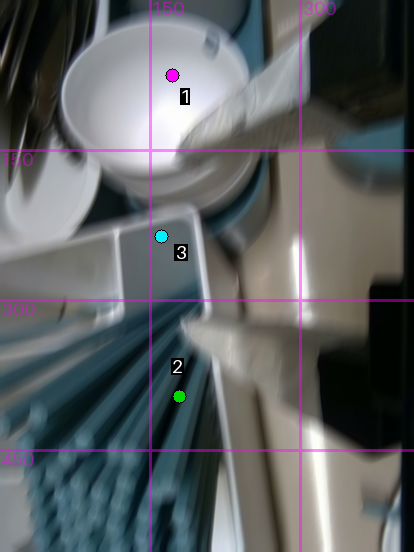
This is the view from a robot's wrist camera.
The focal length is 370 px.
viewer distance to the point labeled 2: 175 mm
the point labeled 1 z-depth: 253 mm
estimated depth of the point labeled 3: 246 mm
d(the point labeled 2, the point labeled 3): 110 mm
